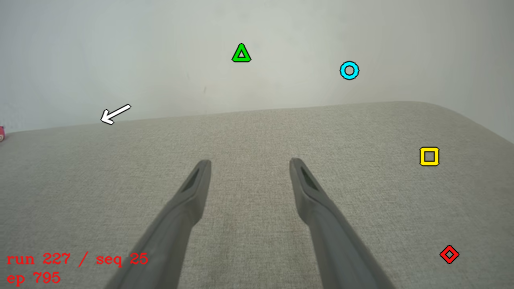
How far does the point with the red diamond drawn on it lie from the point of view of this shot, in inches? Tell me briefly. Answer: Approximately 5.3 inches.
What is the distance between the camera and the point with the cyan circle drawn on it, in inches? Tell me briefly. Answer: Maybe 18.2 inches.
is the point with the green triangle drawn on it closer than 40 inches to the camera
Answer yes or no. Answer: Yes
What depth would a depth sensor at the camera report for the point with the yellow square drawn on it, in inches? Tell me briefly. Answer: 8.5 inches from the camera.
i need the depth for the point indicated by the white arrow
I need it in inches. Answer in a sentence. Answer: I'd say 20.8 inches.
